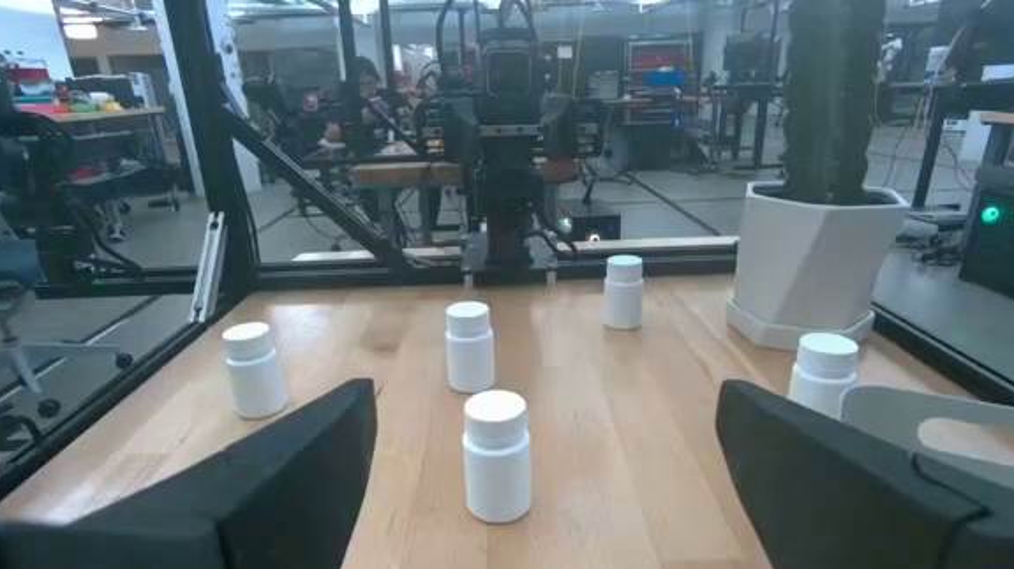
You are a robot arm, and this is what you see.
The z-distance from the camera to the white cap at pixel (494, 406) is 33.4 cm.
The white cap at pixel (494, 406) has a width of 3.4 cm.
